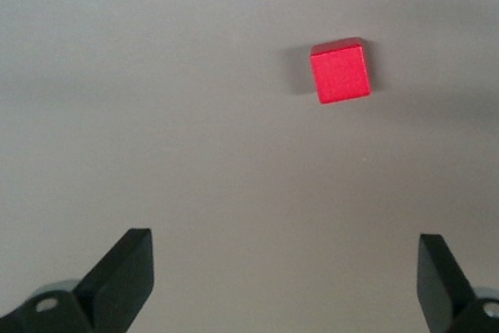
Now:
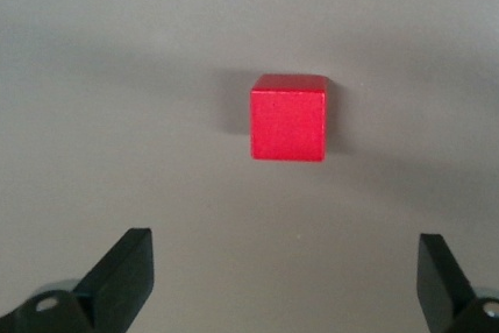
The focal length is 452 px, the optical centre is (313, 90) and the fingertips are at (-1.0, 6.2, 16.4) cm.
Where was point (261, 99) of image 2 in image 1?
[318, 61]
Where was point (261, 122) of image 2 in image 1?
[321, 77]
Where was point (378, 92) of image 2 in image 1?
[399, 39]
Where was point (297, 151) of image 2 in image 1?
[351, 91]
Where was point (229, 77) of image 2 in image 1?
[290, 53]
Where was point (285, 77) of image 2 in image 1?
[330, 43]
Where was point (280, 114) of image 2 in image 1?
[334, 68]
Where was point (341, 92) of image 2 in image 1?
[372, 45]
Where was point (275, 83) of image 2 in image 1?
[325, 48]
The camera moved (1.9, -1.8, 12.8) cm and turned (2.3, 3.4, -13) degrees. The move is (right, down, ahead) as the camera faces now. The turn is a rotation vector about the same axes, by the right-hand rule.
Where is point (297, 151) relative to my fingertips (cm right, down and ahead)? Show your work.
In image 1: (351, 91)
Lens distortion: small
Without the rotation = (351, 91) rotated by (-2.3, -3.4, 13) degrees = (321, 114)
Disparity in y = 114 − 151 = -37 px
Pixels from centre = 114 − 90 = 24 px
Depth = (focal length × move down − pixels from centre × move ahead) ÷ disparity = (452 × (-1.8) − 24 × 12.8) ÷ (-37) = (-813.6 − 307.2) ÷ (-37) = -1120.8 ÷ (-37) = 30.3 cm
Right of the camera = (x − centre x) × depth ÷ focal length = (297 − 313) × 30.3 ÷ 452 = -1.1 cm
Down from the camera = (y − centre y) × depth ÷ focal length = (151 − 90) × 30.3 ÷ 452 = 4.1 cm
From the fingertips = (right, down, depth) − fingertips = (-1.1, 4.1, 30.3) − (-1.0, 6.2, 16.4) = (-0.1, -2.1, 13.9) cm
Between the fingers? no
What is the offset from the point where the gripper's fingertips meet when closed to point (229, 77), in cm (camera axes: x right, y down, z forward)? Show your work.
In image 1: (290, 53)
Lens distortion: small
Without the rotation = (290, 53) rotated by (-2.3, -3.4, 13) degrees = (270, 64)
Disparity in x = 270 − 229 = 41 px
Pixels from centre = 270 − 313 = -43 px
Depth = (focal length × move right − pixels from centre × move ahead) ÷ disparity = (452 × 1.9 − (-43) × 12.8) ÷ 41 = (858.8 − (-550.4)) ÷ 41 = 1409.2 ÷ 41 = 34.4 cm
Right of the camera = (x − centre x) × depth ÷ focal length = (229 − 313) × 34.4 ÷ 452 = -6.4 cm
Down from the camera = (y − centre y) × depth ÷ focal length = (77 − 90) × 34.4 ÷ 452 = -1.0 cm
From the fingertips = (right, down, depth) − fingertips = (-6.4, -1.0, 34.4) − (-1.0, 6.2, 16.4) = (-5.4, -7.2, 18.0) cm
Between the fingers? no
